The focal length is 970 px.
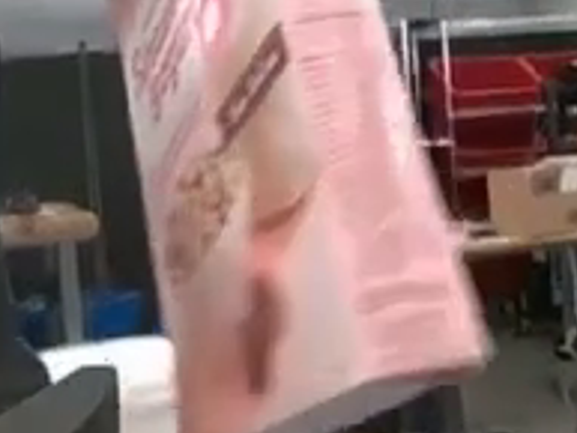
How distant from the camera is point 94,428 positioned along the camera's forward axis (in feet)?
0.30

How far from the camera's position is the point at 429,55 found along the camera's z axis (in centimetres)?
530.1

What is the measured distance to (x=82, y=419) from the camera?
3.47 inches

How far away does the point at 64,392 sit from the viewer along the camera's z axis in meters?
0.10

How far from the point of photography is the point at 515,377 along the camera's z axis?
4.30 meters

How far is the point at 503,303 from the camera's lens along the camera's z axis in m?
5.32
